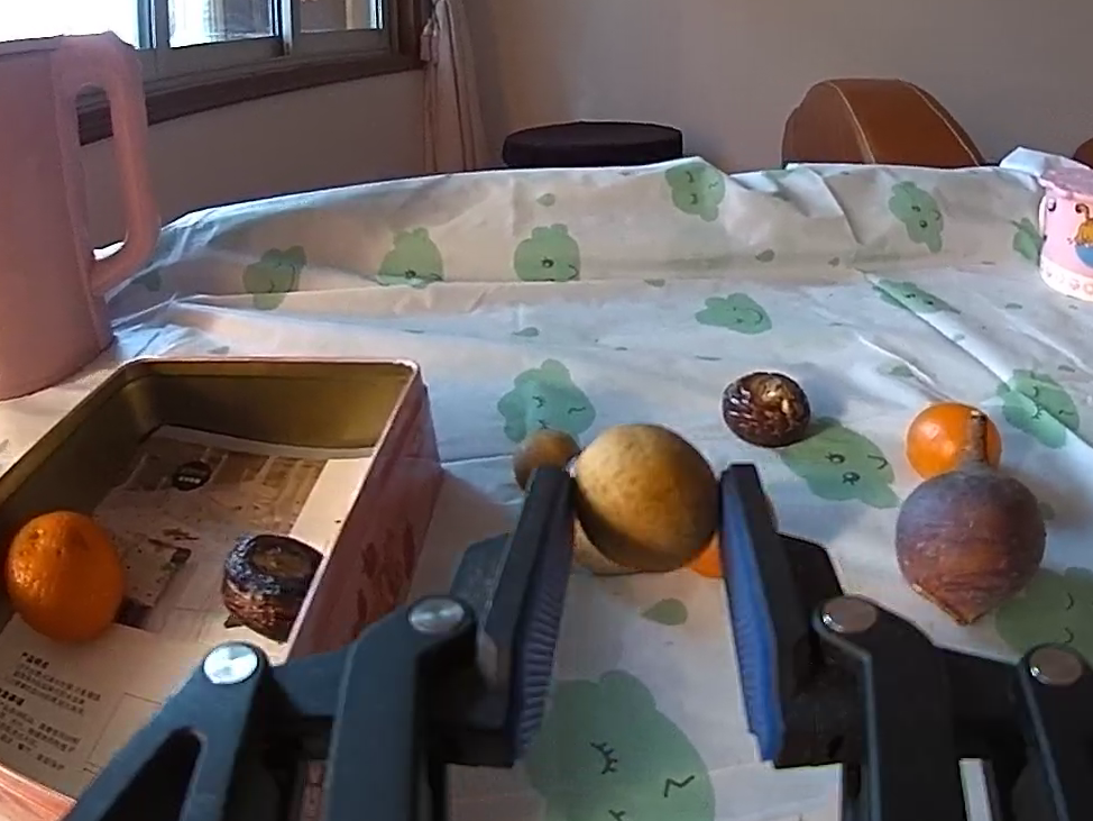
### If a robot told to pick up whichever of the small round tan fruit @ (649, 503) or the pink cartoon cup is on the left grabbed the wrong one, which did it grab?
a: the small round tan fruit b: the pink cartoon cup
b

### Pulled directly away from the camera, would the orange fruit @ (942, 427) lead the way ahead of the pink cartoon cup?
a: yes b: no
b

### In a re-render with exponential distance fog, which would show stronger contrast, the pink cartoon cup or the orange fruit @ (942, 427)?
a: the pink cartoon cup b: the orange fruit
b

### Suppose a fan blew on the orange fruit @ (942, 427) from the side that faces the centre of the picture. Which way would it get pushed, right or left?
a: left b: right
b

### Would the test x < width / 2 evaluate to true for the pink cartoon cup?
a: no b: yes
a

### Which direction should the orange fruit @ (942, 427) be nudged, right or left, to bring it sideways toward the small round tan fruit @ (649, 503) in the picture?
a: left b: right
a

